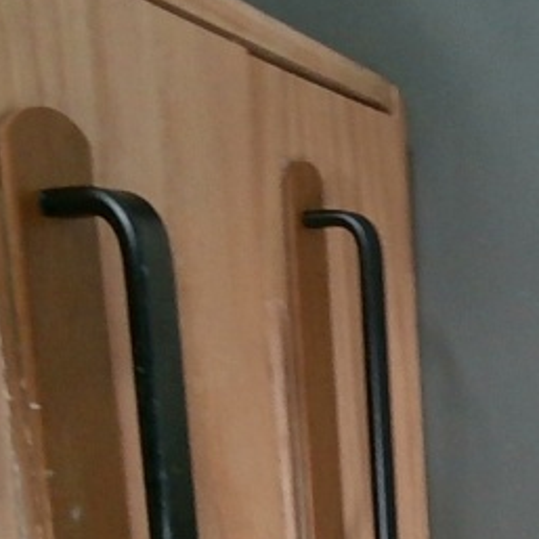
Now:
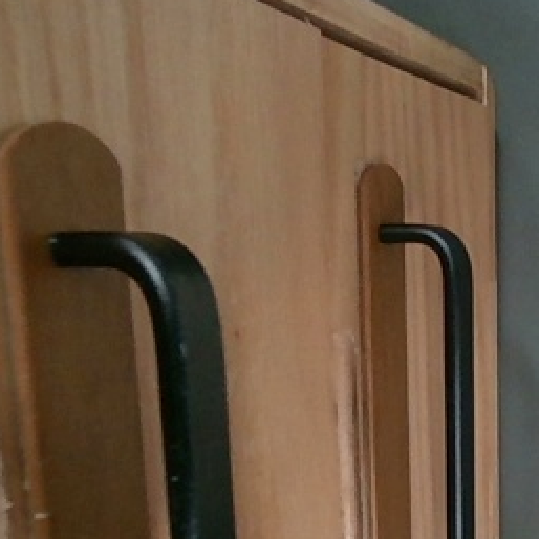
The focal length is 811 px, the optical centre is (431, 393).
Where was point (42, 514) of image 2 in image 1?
[36, 405]
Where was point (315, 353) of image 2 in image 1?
[250, 313]
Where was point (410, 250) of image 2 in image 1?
[330, 235]
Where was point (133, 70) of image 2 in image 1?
[97, 73]
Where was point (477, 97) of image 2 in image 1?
[387, 111]
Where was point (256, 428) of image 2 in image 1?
[202, 368]
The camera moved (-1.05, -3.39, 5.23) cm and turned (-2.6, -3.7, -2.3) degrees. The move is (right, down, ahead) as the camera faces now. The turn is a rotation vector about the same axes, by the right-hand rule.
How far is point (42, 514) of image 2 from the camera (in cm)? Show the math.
Same point in image 1: (36, 405)
Lens distortion: small
Without the rotation = (36, 405) rotated by (2.6, 3.7, 2.3) degrees = (99, 354)
Shift in y = 354 - 514 = -160 px
Pixels from centre = 354 - 393 = -39 px
Depth = (focal length * move down - pixels from centre * move ahead) / shift = (811 * (-3.39) - (-39) * 5.23) / (-160) = (-2749.29 - (-203.97)) / (-160) = -2545.32 / (-160) = 15.9 cm
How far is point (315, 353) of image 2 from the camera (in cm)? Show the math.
Same point in image 1: (250, 313)
Lens distortion: small
Without the rotation = (250, 313) rotated by (2.6, 3.7, 2.3) degrees = (307, 271)
Shift in y = 271 - 353 = -82 px
Pixels from centre = 271 - 393 = -122 px
Depth = (focal length * move down - pixels from centre * move ahead) / shift = (811 * (-3.39) - (-122) * 5.23) / (-82) = (-2749.29 - (-638.06)) / (-82) = -2111.23 / (-82) = 25.7 cm
